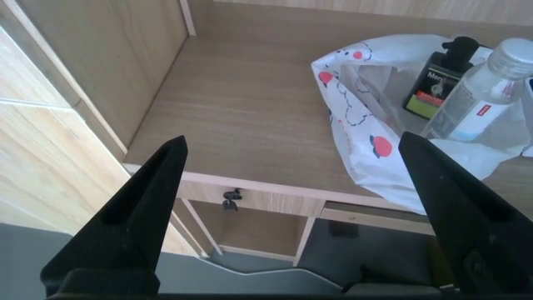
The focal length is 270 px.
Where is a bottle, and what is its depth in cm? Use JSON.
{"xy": [489, 88], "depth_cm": 28.7}
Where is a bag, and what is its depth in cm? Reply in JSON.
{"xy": [367, 72], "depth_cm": 51.5}
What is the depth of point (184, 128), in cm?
45.5
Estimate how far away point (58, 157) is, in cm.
44.5
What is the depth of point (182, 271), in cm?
101.0
